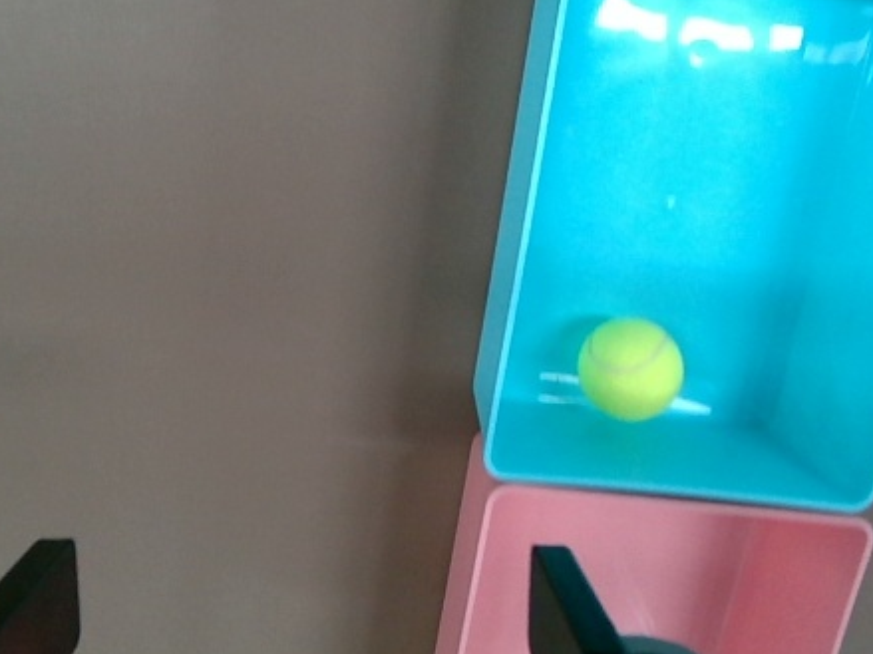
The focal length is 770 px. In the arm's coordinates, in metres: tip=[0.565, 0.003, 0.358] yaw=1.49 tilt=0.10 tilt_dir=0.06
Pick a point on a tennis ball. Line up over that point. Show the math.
Tennis ball: pixel (631, 358)
Spot straight below the gripper: (331, 258)
Offset right in the image ~ 0.186 m
Offset up in the image ~ -0.057 m
Image right, in the arm's axes = (cos(yaw), sin(yaw)) = (cos(1.49), sin(1.49)) = (0.081, 0.997)
Image up, in the arm's axes = (-sin(yaw), cos(yaw)) = (-0.997, 0.081)
Move = offset right * image right + offset up * image up = 0.186 * (0.081, 0.997) + (-0.057) * (-0.997, 0.081) = (0.072, 0.181) m
New position = tip + move = (0.565, 0.003) + (0.072, 0.181) = (0.637, 0.184) m
Distance to move = sqrt(0.072**2 + 0.181**2) = 0.195 m
Lined up to begin with (within 0.02 m)? 0.195 >= 0.02, so no
